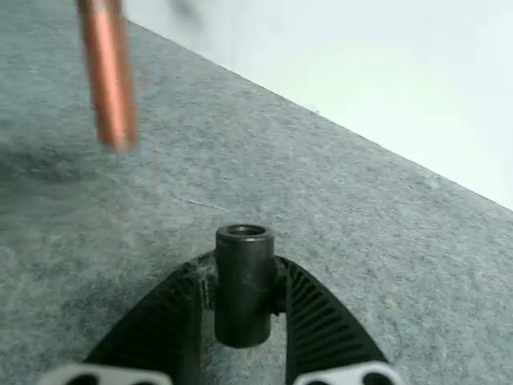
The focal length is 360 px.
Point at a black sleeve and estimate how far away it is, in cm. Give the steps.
Pixel: (242, 297)
Edge pixels: (249, 224), (249, 346)
Size in the image = 346 - 224 = 122 px
Actual size ~ 3.9 cm
Depth = focal length * actual size / size in the image = 360 * 3.9 / 122 = 11.5 cm
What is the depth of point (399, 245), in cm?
28.8
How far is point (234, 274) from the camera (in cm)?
11.2
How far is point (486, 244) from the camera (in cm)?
32.3
